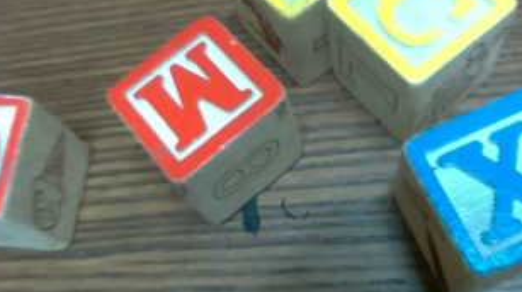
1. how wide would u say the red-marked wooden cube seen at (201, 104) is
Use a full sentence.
A gripper closing on the red-marked wooden cube seen at (201, 104) needs an opening of about 3.0 cm.
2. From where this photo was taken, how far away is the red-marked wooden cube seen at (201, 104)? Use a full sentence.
By my estimate, the red-marked wooden cube seen at (201, 104) is 11.5 cm from the camera.
